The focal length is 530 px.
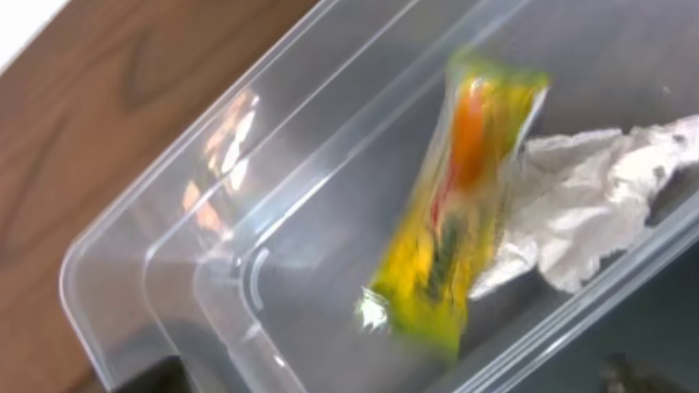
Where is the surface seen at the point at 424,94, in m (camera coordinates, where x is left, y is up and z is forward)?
(-0.039, 0.052, 0.271)

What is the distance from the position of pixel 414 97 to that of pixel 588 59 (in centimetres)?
8.5

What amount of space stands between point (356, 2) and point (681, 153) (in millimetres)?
142

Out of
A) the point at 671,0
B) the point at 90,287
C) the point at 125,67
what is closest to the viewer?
the point at 90,287

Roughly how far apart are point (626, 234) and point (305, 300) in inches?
5.95

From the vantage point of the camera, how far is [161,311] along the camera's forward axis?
229 mm

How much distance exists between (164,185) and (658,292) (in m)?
0.21

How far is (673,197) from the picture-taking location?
0.21 meters

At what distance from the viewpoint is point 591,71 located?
24.5cm

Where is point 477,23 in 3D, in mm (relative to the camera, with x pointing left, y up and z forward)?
(-64, 86, 264)

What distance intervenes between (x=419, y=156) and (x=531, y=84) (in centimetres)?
6.3

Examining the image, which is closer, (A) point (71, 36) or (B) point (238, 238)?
(B) point (238, 238)

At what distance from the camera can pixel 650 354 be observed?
0.728ft

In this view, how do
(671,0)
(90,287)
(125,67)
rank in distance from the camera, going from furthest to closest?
(125,67), (671,0), (90,287)

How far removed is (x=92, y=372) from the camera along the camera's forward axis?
31.4 centimetres

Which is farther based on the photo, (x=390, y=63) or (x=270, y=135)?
(x=390, y=63)

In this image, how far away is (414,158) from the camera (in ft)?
0.87

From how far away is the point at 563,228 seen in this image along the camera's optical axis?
0.20 meters

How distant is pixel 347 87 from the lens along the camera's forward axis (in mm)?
255

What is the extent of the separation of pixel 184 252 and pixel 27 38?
227 mm

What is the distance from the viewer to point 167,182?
20.6cm

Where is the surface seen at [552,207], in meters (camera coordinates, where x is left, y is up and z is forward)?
(-0.082, -0.004, 0.210)

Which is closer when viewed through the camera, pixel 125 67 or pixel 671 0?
pixel 671 0
